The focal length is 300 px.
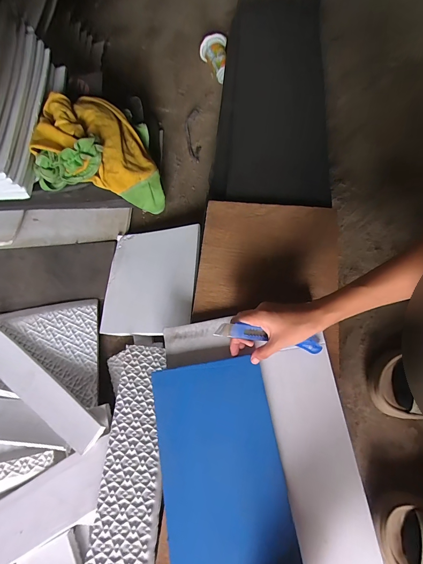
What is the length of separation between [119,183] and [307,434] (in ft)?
1.66

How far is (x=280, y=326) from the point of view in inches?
14.75

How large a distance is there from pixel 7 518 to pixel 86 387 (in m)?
0.19

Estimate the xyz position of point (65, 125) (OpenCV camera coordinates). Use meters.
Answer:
(-0.241, -0.258, 0.490)

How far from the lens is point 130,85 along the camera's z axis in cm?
76.3

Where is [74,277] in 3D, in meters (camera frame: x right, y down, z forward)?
(-0.265, -0.009, 0.576)

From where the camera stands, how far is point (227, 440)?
392 millimetres

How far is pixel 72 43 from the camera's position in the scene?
676mm

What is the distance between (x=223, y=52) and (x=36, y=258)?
66.2 centimetres

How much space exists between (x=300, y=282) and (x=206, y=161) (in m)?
0.37

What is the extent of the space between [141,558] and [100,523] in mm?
64

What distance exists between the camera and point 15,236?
23.50 inches

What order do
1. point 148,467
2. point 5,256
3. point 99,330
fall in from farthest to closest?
point 5,256
point 99,330
point 148,467

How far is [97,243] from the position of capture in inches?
23.32

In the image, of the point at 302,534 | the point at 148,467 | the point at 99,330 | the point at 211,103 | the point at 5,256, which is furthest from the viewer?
the point at 211,103

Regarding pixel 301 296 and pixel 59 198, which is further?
pixel 59 198

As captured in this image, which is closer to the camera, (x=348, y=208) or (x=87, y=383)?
(x=87, y=383)

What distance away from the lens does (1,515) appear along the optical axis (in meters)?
0.42

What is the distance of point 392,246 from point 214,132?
459 millimetres

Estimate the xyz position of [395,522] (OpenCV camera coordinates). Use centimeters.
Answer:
(25.3, 33.0, 40.8)

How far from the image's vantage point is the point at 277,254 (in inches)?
19.70

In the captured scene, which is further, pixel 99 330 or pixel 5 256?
pixel 5 256

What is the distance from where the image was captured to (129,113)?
1.939 ft
